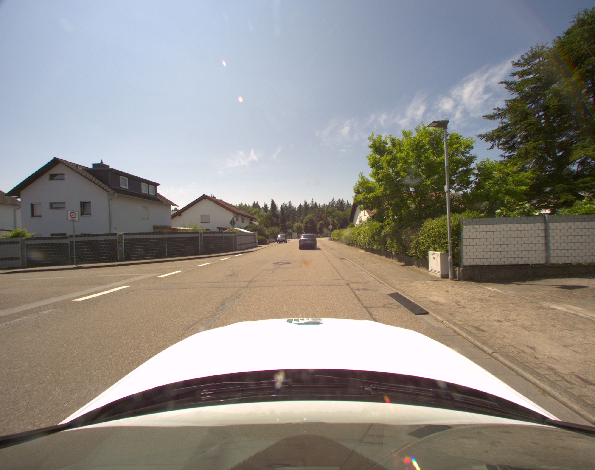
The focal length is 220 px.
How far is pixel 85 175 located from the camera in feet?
62.7

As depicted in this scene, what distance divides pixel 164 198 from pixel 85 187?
8.72m

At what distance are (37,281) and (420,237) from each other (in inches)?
545

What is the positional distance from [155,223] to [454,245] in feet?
94.0

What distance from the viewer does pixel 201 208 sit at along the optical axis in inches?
1452

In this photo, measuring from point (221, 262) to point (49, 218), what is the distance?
19.7 meters

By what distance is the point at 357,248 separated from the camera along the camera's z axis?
21137mm

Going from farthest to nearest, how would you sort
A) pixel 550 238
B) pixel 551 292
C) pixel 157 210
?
1. pixel 157 210
2. pixel 550 238
3. pixel 551 292

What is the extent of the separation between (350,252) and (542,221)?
1143 centimetres

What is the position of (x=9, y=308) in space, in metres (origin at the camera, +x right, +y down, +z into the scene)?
(-6.32, 1.60, 4.81)

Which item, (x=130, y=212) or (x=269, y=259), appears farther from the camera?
(x=130, y=212)

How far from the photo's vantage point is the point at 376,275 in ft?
25.9

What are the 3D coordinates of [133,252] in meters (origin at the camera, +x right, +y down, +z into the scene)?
(-11.82, 1.27, 15.59)

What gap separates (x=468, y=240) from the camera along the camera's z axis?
22.1ft

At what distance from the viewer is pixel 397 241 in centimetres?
1150

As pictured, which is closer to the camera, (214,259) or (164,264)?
(164,264)

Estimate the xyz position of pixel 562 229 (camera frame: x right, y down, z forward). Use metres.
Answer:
(7.80, -0.12, 6.65)

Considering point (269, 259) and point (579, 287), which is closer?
point (579, 287)

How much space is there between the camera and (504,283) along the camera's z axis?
599cm

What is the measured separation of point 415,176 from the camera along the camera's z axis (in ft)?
33.9

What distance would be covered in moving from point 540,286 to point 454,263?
226 cm

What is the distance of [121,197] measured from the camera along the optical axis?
69.3 feet

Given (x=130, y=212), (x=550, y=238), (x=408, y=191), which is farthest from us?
(x=130, y=212)
